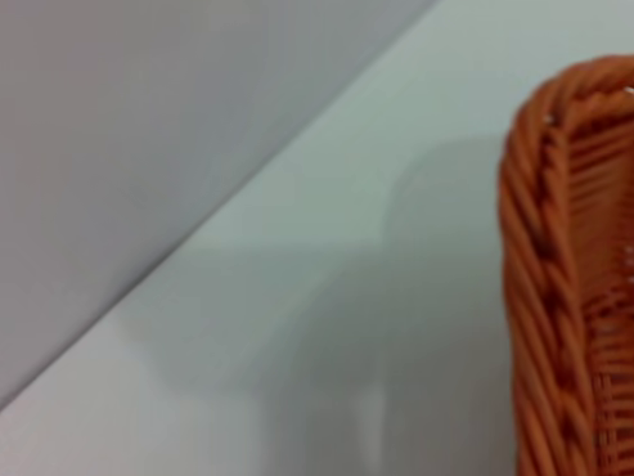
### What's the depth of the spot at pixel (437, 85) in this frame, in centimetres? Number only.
33.5

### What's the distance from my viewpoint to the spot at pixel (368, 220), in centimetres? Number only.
31.7

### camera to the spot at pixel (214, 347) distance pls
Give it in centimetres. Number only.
31.0

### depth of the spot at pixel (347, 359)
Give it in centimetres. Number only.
29.9

